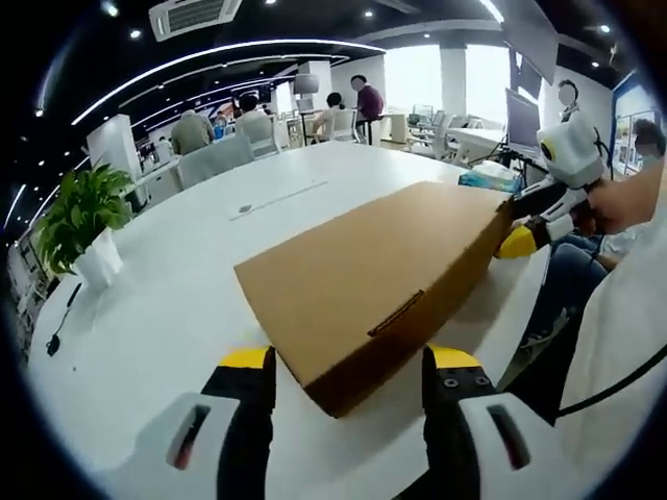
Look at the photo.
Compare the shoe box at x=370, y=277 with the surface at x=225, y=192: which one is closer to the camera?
The shoe box at x=370, y=277.
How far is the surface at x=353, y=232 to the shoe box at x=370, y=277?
Around 6.4 cm.
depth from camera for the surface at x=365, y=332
Around 11.7 cm.
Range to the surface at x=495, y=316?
Around 23.0 cm.
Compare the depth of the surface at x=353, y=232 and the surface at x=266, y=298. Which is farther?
The surface at x=353, y=232.
